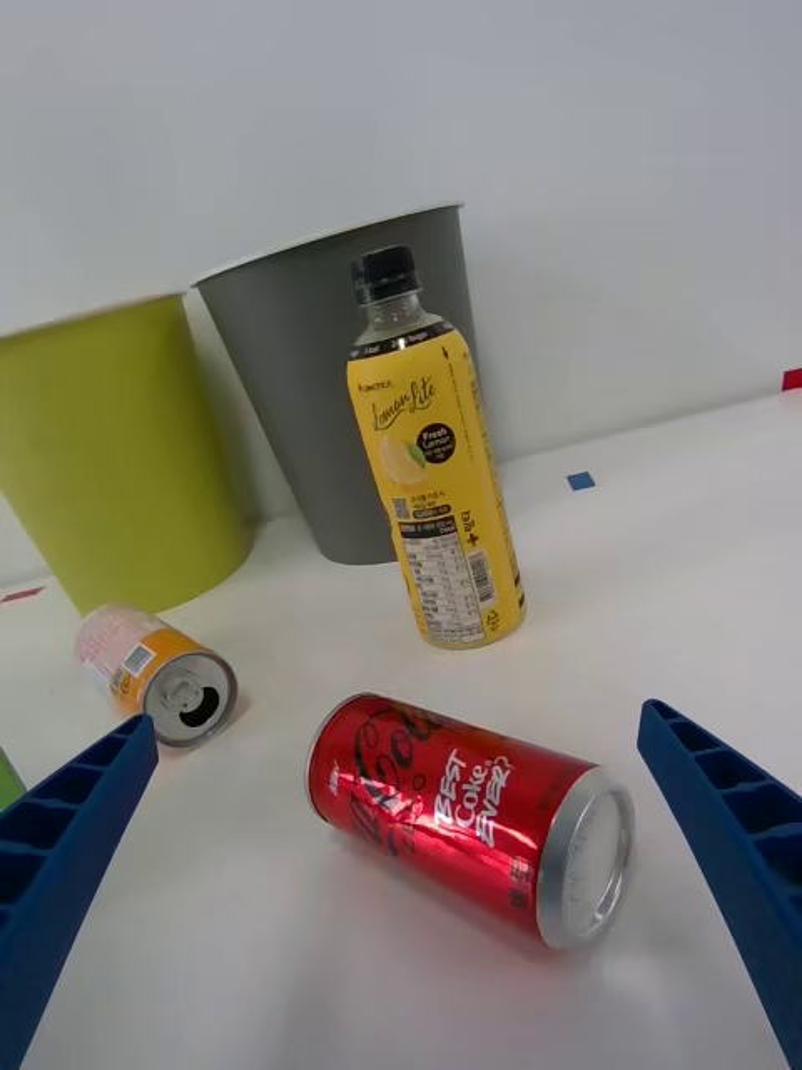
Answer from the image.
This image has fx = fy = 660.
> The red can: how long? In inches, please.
about 4.5 inches
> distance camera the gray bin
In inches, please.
about 16.8 inches
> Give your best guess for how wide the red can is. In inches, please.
about 1.9 inches
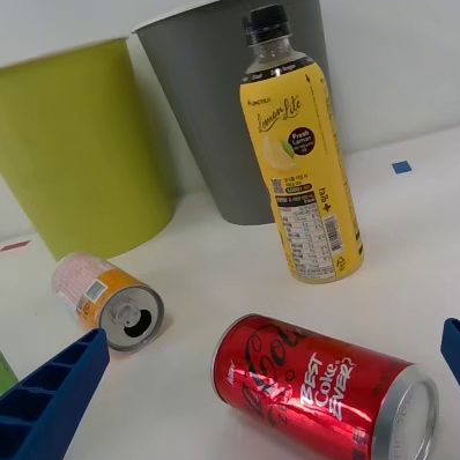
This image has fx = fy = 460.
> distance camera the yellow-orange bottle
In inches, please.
about 12.1 inches
